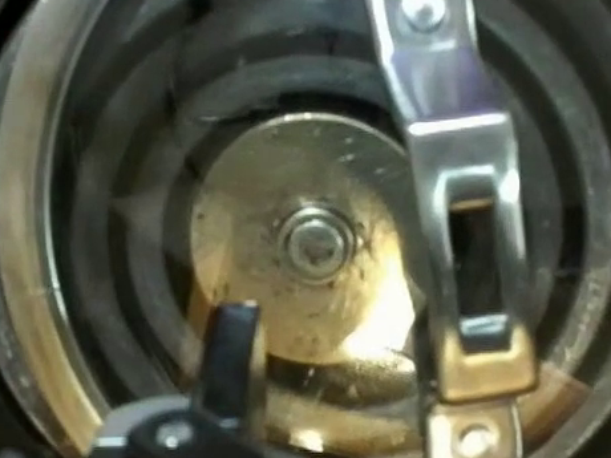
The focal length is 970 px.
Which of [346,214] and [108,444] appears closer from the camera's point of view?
[108,444]

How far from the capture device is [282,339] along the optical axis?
0.676 feet

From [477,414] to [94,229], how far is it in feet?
0.282

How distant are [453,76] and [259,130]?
0.046 meters

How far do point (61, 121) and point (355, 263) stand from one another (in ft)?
0.214

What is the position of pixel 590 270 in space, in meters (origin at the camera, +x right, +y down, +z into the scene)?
(0.059, 0.009, 0.198)

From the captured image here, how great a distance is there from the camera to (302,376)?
20.8 centimetres

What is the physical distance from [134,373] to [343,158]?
64 mm

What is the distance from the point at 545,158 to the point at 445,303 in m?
0.047

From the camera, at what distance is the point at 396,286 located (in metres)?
0.202

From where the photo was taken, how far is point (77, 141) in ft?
0.648

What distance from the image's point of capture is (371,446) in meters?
0.209

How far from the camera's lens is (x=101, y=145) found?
19.9 cm

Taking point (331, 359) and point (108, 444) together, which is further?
point (331, 359)

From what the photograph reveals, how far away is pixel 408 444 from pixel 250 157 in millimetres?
70

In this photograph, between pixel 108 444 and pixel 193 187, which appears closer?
pixel 108 444

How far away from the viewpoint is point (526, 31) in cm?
18.9

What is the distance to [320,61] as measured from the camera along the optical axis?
194mm

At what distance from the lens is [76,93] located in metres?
0.196

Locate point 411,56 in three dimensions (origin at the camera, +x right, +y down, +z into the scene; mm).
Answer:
(19, -31, 174)

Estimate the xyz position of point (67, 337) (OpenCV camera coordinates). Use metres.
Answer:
(-0.048, 0.022, 0.200)
